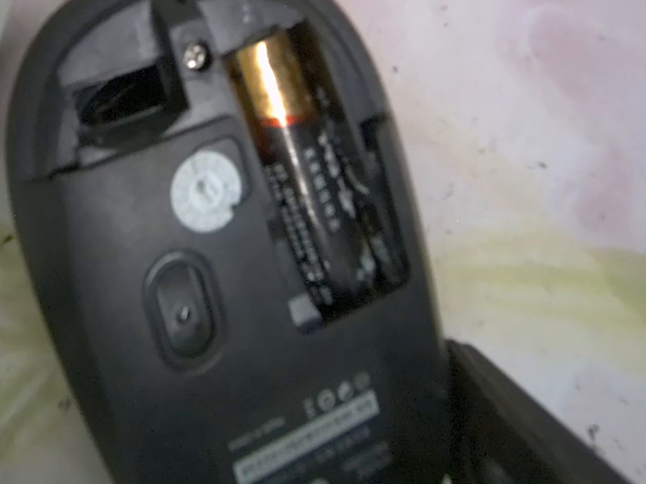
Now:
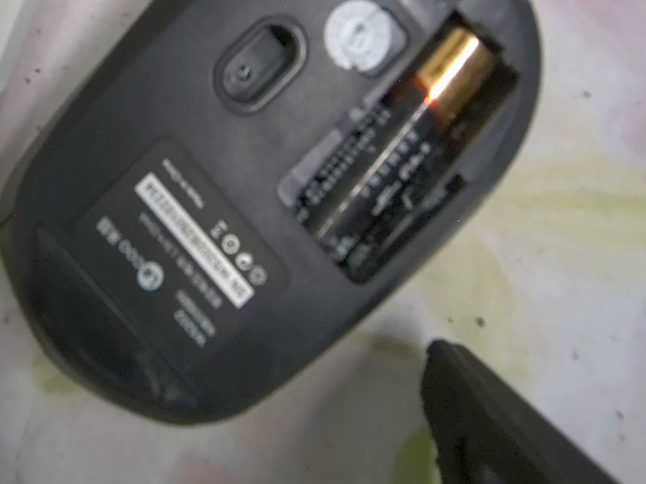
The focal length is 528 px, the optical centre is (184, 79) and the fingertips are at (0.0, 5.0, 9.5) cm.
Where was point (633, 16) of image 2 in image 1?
[599, 83]
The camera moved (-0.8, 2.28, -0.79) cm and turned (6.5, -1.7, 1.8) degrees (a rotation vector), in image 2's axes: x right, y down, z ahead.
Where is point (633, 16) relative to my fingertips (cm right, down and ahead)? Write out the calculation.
Match in image 1: (599, 83)
Lens distortion: small
Corrected for the turn = (599, 83) rotated by (-6.5, 1.7, -1.8) degrees = (628, 130)
Shift in y = 130 − 16 = 114 px
Pixels from centre = 130 − 79 = 51 px
Depth = (focal length × move down − pixels from centre × move ahead) / shift = (528 × 2.28 − 51 × (-0.79)) / 114 = (1203.84 − (-40.29)) / 114 = 1244.13 / 114 = 10.9 cm
Right of the camera = (x − centre x) × depth / focal length = (633 − 184) × 10.9 / 528 = 9.3 cm
Down from the camera = (y − centre y) × depth / focal length = (16 − 79) × 10.9 / 528 = -1.3 cm
From the fingertips = (right, down, depth) − fingertips = (9.3, -1.3, 10.9) − (0.0, 5.0, 9.5) = (9.3, -6.3, 1.4) cm
Between the fingers? no
